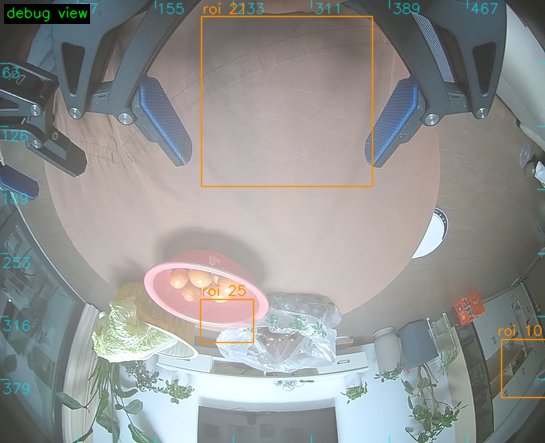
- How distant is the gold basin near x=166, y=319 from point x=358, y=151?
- Best guess: 0.417 meters.
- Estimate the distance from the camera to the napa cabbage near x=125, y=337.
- Maybe 0.236 meters.
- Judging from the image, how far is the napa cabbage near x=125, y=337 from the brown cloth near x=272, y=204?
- approx 0.316 meters
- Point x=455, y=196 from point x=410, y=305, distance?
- Estimated: 1.218 meters.
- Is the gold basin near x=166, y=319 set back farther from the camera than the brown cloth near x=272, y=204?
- yes
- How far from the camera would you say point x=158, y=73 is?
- It's about 0.138 meters away.
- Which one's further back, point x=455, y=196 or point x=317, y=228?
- My answer is point x=455, y=196.
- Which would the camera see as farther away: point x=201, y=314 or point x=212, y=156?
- Point x=201, y=314 lies farther out.
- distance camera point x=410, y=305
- I'd say 1.588 meters.
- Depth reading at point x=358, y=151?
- Estimated at 0.203 meters.
